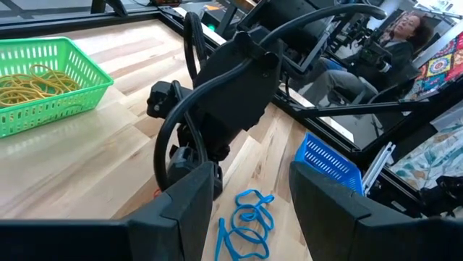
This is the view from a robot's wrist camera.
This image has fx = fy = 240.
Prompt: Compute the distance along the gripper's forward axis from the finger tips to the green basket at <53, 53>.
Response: 27.5 cm forward.

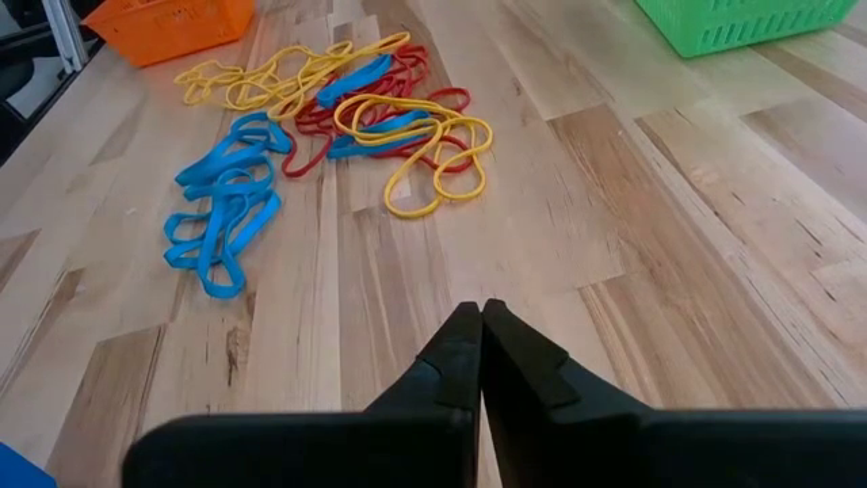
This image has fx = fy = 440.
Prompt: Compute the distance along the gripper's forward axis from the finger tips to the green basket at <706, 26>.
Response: 18.5 cm forward.

